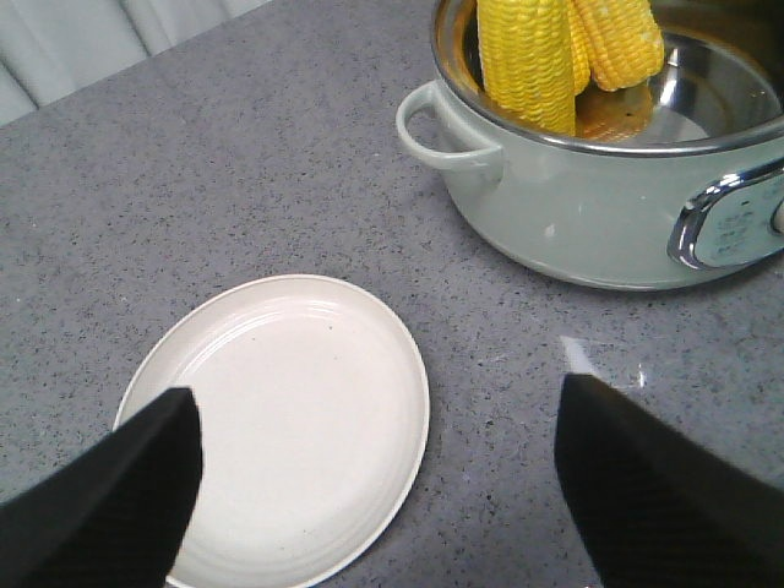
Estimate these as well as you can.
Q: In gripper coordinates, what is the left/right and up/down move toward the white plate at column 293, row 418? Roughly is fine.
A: Left: 5 cm and down: 15 cm.
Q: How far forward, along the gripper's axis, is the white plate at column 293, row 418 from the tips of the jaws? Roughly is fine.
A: 22 cm.
